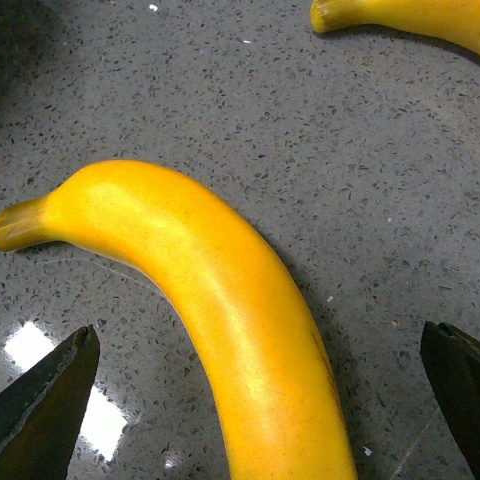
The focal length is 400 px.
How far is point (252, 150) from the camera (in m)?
0.171
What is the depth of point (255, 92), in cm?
18.1
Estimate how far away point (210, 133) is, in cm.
17.5
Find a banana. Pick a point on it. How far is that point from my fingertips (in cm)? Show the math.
Where the fingertips would meet: at (245, 334), depth ≈ 10.0 cm
Banana: at (139, 214), depth ≈ 12.5 cm
Forward = object depth − fingertip depth = 12.5 − 10.0 = 2.5 cm
Right of the fingertips ≈ -3.1 cm
Down from the fingertips ≈ -3.2 cm
Straight-line distance = √(forward² + right² + down²) = √(2.5² + (-3.1)² + (-3.2)²) = 5.1 cm
